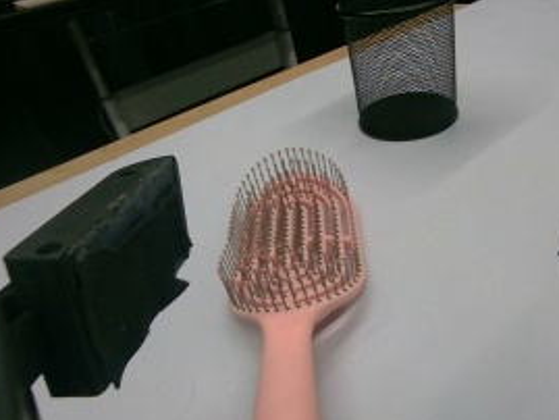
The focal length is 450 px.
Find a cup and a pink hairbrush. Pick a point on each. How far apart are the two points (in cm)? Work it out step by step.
Cup: pixel (397, 15), depth ≈ 29.8 cm
Pink hairbrush: pixel (289, 265), depth ≈ 22.4 cm
Difference across the image ≈ 16.6 cm
Depth difference = 29.8 − 22.4 = 7.4 cm
Total distance = √(difference across the image² + depth difference²) = √(16.6² + 7.4²) = 18.2 cm
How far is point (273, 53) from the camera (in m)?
1.917
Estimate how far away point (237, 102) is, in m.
0.536
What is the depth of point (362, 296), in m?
0.225
